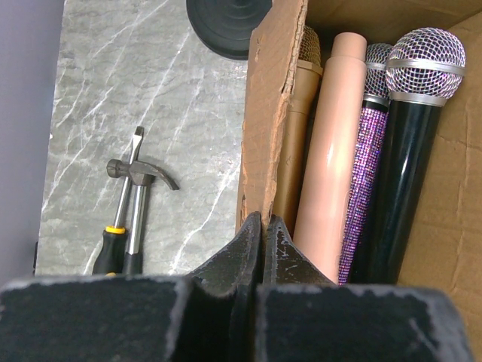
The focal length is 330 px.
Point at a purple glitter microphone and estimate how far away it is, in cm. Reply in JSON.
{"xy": [375, 98], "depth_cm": 24.6}
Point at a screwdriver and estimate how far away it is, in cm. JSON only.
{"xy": [108, 263], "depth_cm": 30.0}
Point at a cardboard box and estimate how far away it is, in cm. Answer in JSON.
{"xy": [470, 248], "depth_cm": 21.2}
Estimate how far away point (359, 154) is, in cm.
24.6
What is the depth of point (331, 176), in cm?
21.8
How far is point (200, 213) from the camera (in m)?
0.314
